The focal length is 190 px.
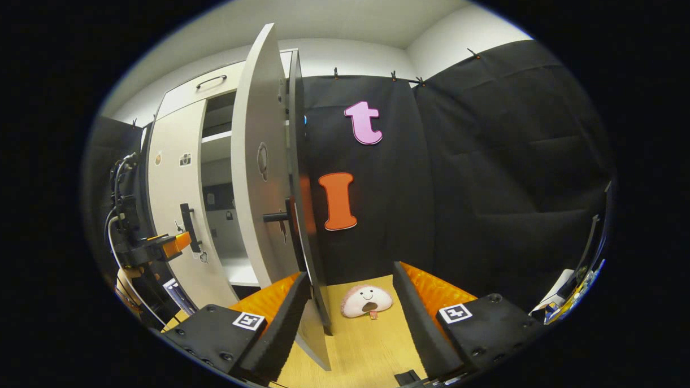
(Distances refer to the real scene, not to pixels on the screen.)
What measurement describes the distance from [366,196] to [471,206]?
32.4cm

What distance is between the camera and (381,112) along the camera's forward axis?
0.525 metres

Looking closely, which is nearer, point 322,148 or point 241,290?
point 241,290

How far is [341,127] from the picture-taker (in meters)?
0.502

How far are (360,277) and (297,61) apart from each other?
656 mm

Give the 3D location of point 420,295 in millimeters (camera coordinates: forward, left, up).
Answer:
(81, -42, -65)

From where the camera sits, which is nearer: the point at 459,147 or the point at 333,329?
the point at 333,329

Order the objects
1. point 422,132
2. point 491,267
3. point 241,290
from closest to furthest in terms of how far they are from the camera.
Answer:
point 241,290 → point 491,267 → point 422,132

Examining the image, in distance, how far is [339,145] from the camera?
50.3 cm

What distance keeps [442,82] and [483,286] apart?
0.768 metres

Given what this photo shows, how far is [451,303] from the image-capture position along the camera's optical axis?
0.215ft

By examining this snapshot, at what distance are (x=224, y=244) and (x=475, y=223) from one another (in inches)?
28.12

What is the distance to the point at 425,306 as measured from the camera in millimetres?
69

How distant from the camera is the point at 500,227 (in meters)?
0.349

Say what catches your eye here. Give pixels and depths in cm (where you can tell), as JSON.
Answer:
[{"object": "wooden floor", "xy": [368, 354]}, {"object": "plush toy", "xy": [366, 301], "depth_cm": 28.4}]

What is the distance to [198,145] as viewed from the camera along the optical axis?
8.53 inches

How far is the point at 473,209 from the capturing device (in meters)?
0.435

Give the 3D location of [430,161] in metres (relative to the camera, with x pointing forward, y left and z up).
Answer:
(0.561, -0.291, 0.127)
